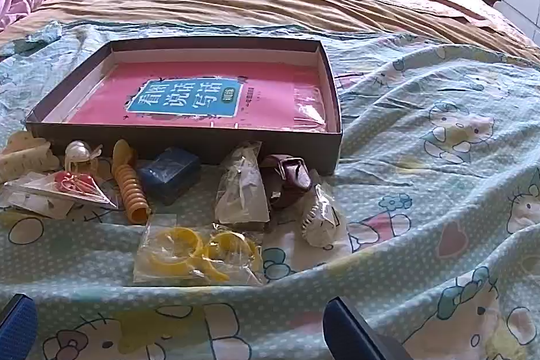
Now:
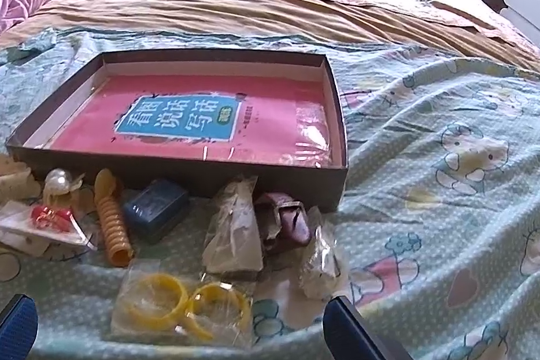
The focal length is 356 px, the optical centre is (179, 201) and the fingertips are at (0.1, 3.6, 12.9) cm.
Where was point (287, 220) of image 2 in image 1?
[291, 171]
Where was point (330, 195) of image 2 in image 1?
[327, 158]
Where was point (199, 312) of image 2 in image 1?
[214, 257]
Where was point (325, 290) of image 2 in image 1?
[326, 238]
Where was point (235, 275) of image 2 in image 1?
[245, 226]
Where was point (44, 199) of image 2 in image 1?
[66, 166]
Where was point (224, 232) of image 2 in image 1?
[234, 189]
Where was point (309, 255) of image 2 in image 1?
[310, 207]
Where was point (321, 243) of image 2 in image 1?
[320, 198]
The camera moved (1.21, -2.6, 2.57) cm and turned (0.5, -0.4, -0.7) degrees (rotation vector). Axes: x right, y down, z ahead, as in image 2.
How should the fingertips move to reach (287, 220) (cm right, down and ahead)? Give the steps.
Same point in image 1: (291, 171)
Lens distortion: small
Without the rotation = (291, 171) rotated by (-0.5, 0.4, 0.7) degrees = (294, 175)
Shift in y = 175 - 220 = -45 px
Pixels from centre = 175 - 201 = -26 px
Depth = (focal length * move down - pixels from centre * move ahead) / shift = (356 * (-2.6) - (-26) * 2.57) / (-45) = (-925.6 - (-66.82)) / (-45) = -858.78 / (-45) = 19.1 cm
Right of the camera: about 6.0 cm
Down from the camera: about 1.0 cm
From the fingertips = (right, down, depth) - fingertips = (6.0, 1.0, 19.1) - (0.1, 3.6, 12.9) = (5.9, -2.6, 6.2) cm
Between the fingers? no
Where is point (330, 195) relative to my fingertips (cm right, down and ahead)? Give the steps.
Same point in image 1: (327, 158)
Lens distortion: too large to triangulate
Estimated depth: about 24.6 cm
Right of the camera: about 11.2 cm
Down from the camera: about -0.5 cm
From the fingertips = (right, down, depth) - fingertips = (11.2, -0.5, 24.6) - (0.1, 3.6, 12.9) = (11.1, -4.1, 11.7) cm
Between the fingers? no
